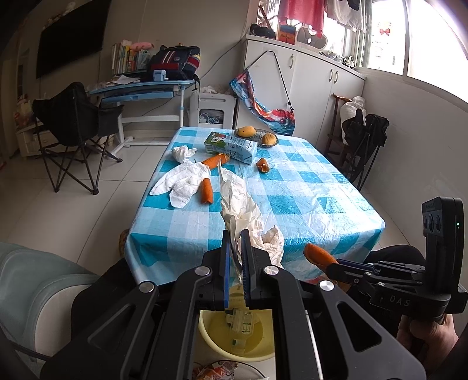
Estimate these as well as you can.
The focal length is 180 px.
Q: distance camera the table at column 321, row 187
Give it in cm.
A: 38.4 cm
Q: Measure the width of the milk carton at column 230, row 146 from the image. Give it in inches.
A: 1.8 in
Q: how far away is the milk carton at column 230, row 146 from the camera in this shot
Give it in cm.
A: 41.0 cm
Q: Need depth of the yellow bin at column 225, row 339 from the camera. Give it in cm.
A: 40.3 cm
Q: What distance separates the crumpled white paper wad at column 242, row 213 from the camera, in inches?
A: 5.2 in
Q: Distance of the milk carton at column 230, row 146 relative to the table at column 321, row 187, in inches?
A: 9.2 in
